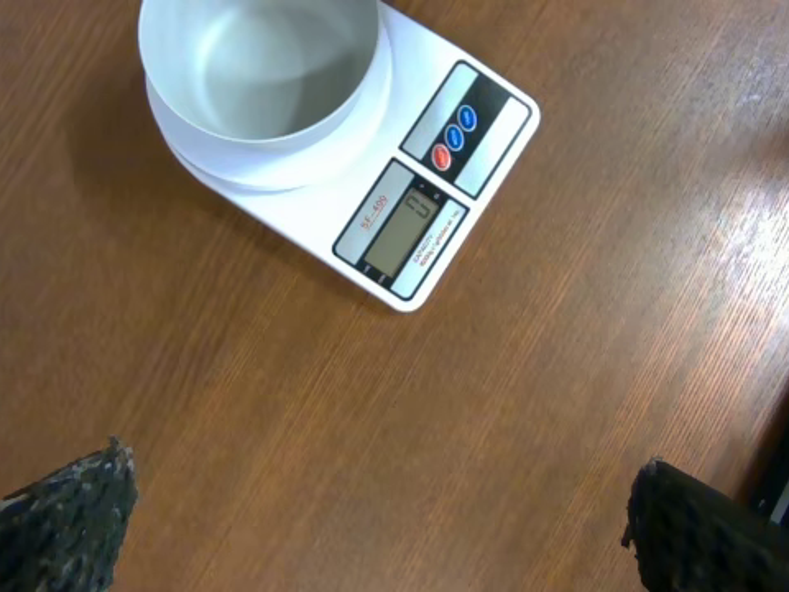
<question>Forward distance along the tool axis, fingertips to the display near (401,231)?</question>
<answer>About 22.9 centimeters</answer>
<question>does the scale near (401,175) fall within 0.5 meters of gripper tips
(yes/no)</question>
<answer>Yes</answer>
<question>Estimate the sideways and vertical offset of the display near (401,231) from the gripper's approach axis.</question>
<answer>Right 0.7 centimeters, then down 3.2 centimeters</answer>
